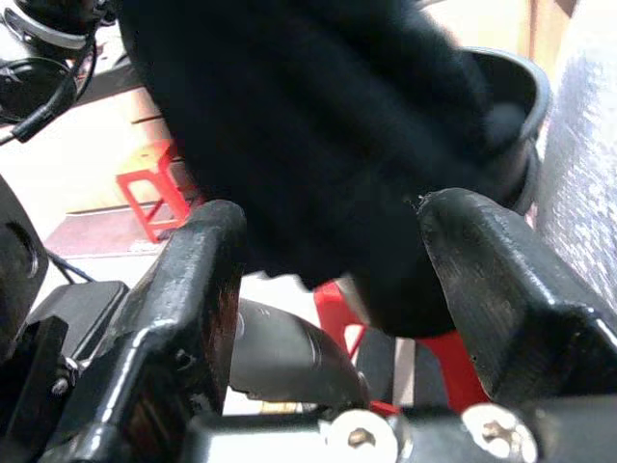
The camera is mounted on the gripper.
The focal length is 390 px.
depth margin point (52,50) over point (223,320) = 21.6 cm
point (605,287) depth from viewpoint = 17.3 cm
spatial distance point (498,234) to point (496,381) = 2.6 cm
point (487,313) range from camera = 7.0 cm
point (487,313) / point (223,320) distance = 4.7 cm
lens-to-point (496,381) distance = 6.8 cm
measured depth of point (498,234) = 6.7 cm
